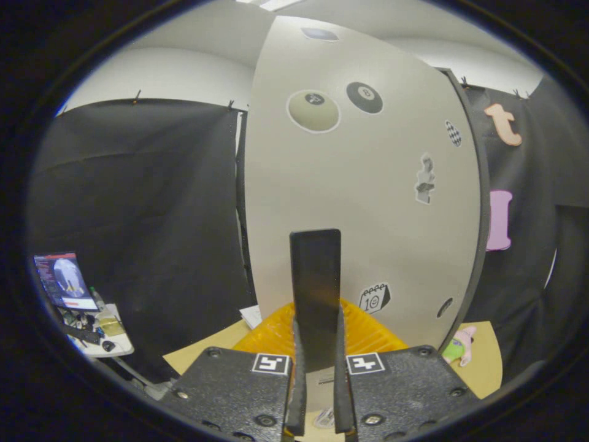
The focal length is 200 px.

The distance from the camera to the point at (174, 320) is 89.2 cm.
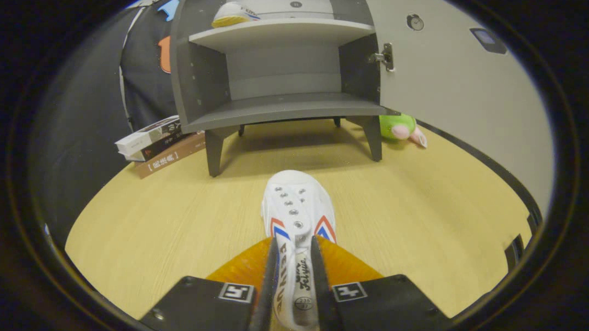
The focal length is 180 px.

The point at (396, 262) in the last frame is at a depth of 13.8 cm.
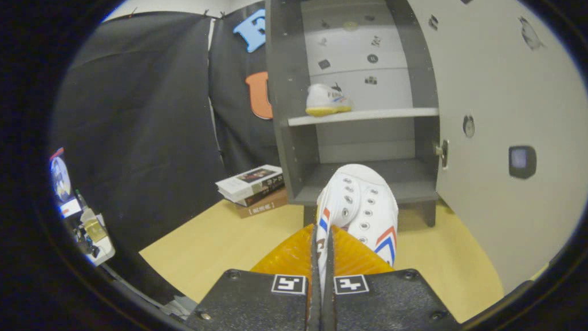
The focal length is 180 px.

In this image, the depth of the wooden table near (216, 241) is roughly 49.9 cm.
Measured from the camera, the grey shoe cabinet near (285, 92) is 40.6 cm away.
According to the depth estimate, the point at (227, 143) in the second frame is 49.9 cm from the camera.
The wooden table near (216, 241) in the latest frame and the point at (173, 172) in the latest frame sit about 57.8 cm from each other.
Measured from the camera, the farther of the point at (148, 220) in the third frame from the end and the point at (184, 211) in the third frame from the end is the point at (184, 211) in the third frame from the end.
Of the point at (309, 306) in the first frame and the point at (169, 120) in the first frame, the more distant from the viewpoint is the point at (169, 120) in the first frame.
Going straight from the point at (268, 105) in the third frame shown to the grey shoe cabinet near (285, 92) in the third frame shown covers 52.7 cm.
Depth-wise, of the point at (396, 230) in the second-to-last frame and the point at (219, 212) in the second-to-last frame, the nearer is the point at (396, 230) in the second-to-last frame.
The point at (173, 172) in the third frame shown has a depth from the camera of 84.5 cm.
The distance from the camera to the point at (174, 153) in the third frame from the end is 88.5 cm.
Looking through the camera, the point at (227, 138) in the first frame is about 113.0 cm away.
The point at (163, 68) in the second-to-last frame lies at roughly 53.7 cm from the camera.
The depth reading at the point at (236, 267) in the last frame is 38.9 cm.
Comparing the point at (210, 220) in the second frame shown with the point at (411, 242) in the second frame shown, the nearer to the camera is the point at (411, 242) in the second frame shown.
